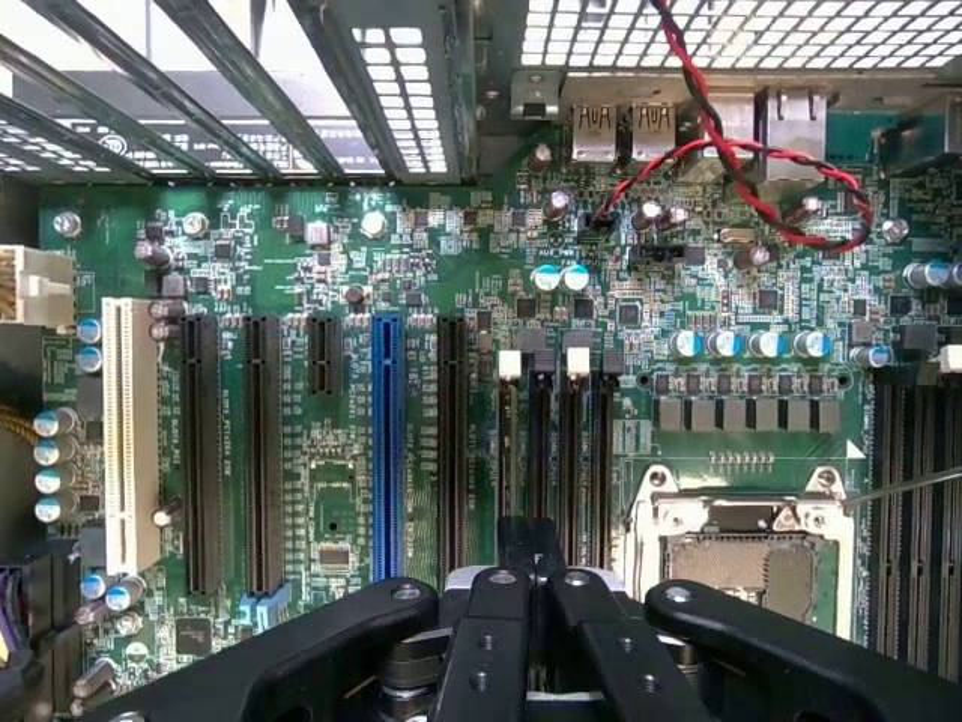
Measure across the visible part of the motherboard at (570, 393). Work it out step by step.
True size ≈ 26.4 cm
Endpoints: (75, 425), (872, 375)
Apparent size = √((872 − 75)² + (425 − 375)²) = 799 px
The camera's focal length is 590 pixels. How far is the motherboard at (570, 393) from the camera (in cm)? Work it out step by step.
Distance from the camera = focal length × true size / apparent size = 590 × 26.4 / 799 = 19.5 cm
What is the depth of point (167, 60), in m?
0.114
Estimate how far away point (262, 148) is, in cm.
16.5
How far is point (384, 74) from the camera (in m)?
0.114
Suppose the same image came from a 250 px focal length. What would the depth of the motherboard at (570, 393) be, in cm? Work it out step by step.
Distance from the camera = focal length × true size / apparent size = 250 × 26.4 / 799 = 8.3 cm
